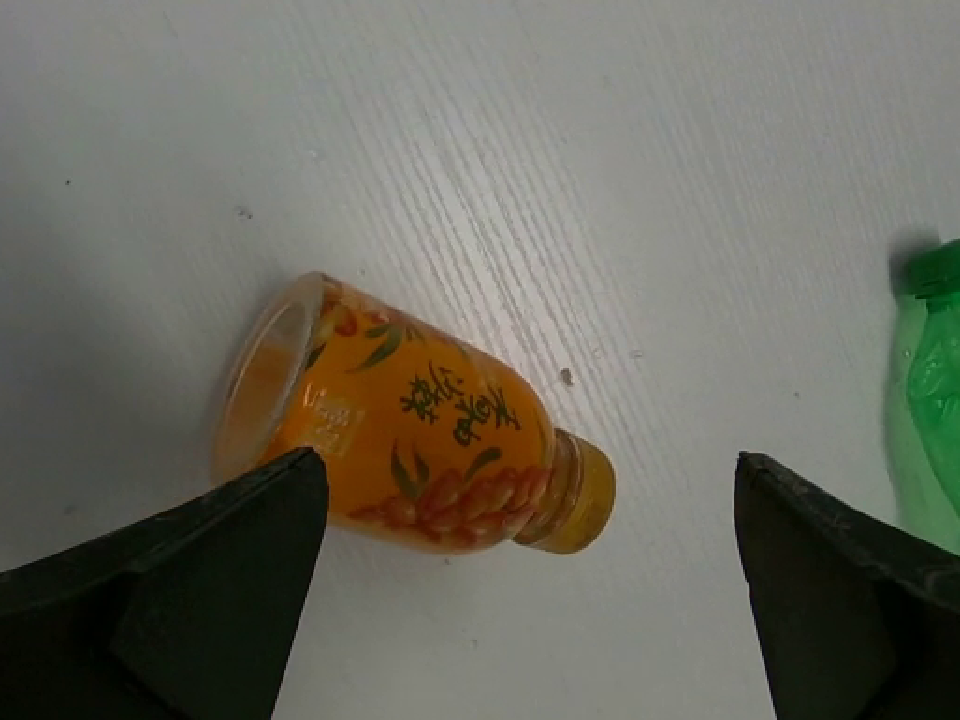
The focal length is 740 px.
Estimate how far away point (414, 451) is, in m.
0.18
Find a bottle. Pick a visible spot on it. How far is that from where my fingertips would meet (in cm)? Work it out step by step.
Where the fingertips would meet: at (526, 467), depth ≈ 14.9 cm
Bottle: at (448, 460), depth ≈ 19.0 cm
Forward = object depth − fingertip depth = 19.0 − 14.9 = 4.1 cm
Right of the fingertips ≈ -2.2 cm
Down from the fingertips ≈ 0.3 cm
Straight-line distance = √(forward² + right² + down²) = √(4.1² + (-2.2)² + 0.3²) = 4.7 cm
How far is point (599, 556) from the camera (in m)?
0.28
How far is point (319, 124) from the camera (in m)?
0.23
